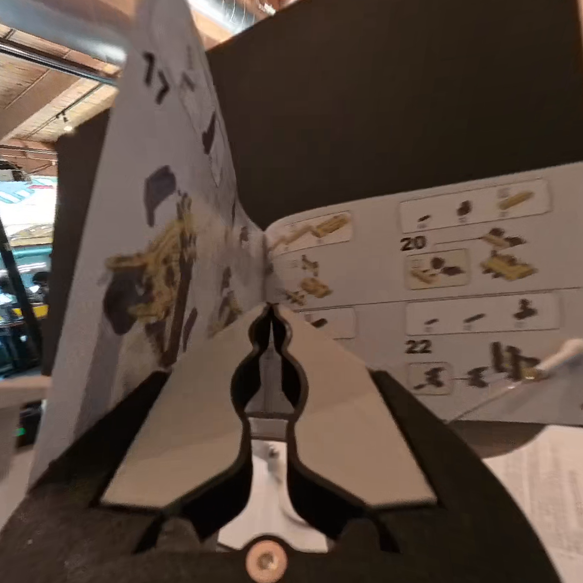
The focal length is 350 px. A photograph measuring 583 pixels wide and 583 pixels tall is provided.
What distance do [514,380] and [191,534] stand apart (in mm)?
176

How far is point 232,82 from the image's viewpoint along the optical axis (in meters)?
0.290

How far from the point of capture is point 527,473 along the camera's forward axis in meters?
0.315

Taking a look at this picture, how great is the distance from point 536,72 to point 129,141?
212 millimetres

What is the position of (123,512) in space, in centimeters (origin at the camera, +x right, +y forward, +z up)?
(-3.0, 5.6, -4.0)

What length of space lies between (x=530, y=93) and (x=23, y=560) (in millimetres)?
265

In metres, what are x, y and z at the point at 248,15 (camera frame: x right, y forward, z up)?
(-0.351, 3.041, 2.074)

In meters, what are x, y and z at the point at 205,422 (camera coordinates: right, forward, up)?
(-0.020, 0.076, -0.031)

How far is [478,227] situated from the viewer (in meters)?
0.197

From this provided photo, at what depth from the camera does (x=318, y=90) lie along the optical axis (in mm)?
257

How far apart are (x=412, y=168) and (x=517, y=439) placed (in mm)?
158

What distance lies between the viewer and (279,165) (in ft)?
0.839

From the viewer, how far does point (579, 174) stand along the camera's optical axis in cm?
18.5

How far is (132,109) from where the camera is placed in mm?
90

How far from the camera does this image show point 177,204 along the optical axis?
11.4 centimetres

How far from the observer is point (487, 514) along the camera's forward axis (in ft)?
0.194
